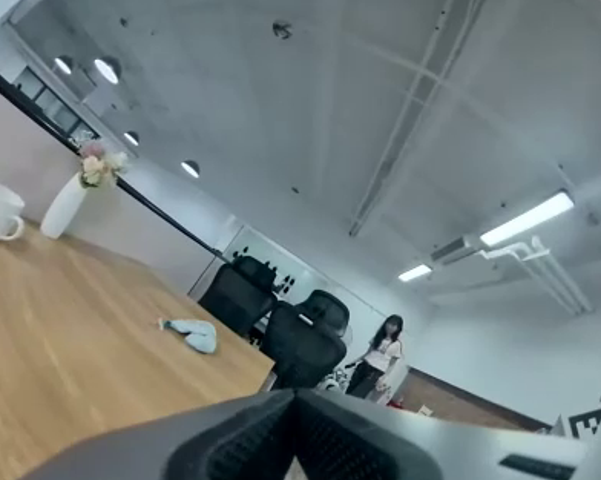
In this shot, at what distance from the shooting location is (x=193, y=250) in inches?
53.40

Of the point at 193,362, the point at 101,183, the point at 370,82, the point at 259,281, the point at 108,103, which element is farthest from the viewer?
the point at 108,103

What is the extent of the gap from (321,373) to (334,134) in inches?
133.29

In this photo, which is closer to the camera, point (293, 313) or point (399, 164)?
point (293, 313)

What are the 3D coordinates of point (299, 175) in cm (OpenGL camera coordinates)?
(-1.3, 137.3, -489.8)

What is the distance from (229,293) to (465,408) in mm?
4032

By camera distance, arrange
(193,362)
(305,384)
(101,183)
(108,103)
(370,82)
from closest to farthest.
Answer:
(193,362) < (101,183) < (305,384) < (370,82) < (108,103)

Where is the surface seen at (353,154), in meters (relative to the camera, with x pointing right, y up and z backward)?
(0.836, 1.381, -3.613)

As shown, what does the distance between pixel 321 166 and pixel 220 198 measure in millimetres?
2855

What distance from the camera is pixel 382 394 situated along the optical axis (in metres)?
4.040

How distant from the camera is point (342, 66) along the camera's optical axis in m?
2.478

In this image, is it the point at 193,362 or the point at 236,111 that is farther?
the point at 236,111

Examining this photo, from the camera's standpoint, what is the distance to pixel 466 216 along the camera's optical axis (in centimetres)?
302.4

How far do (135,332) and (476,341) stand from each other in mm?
4926

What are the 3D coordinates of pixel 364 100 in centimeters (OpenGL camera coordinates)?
(79.4, 177.7, -272.2)

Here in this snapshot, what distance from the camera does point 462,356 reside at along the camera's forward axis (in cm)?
344.1

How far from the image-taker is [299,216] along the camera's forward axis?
19.167 ft

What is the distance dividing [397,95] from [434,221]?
2108 mm

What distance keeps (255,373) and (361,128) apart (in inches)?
130.95

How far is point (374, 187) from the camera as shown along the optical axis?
388.8 centimetres

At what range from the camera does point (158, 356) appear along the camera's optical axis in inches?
15.31

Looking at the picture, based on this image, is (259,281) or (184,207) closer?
(259,281)

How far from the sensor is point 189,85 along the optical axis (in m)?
3.771
